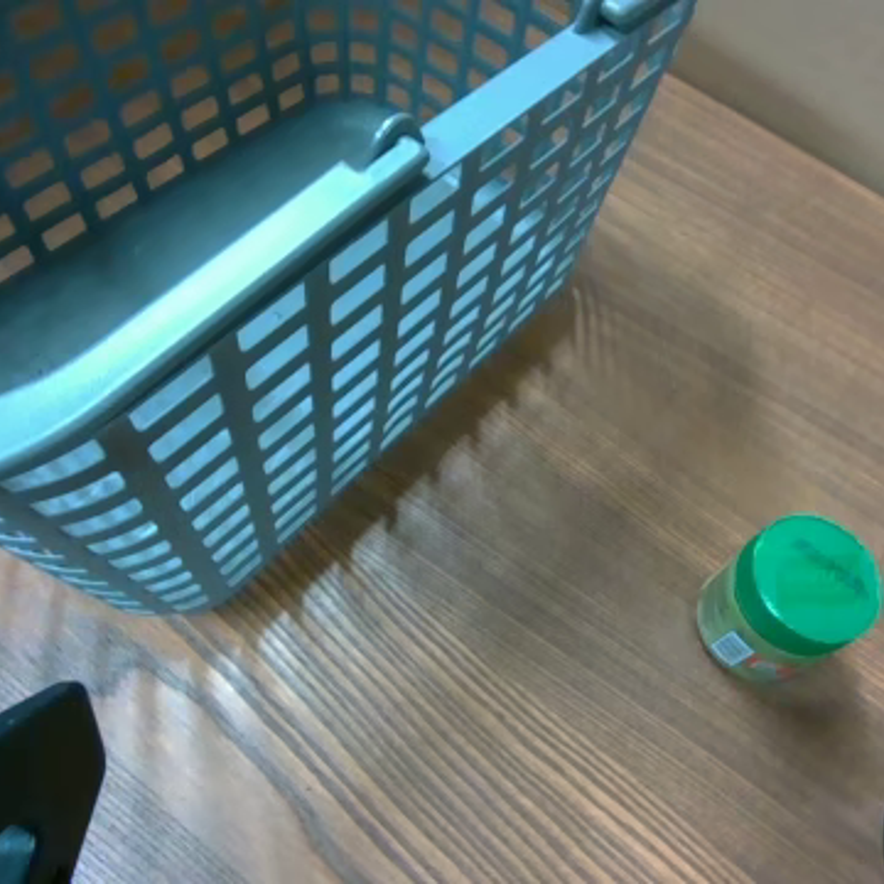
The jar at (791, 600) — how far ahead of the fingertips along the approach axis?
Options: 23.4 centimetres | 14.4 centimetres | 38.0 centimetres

23.4 centimetres

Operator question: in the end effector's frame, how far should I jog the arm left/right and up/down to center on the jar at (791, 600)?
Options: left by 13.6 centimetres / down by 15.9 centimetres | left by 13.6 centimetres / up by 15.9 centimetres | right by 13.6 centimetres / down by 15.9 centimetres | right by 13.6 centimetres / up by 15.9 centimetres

right by 13.6 centimetres / down by 15.9 centimetres

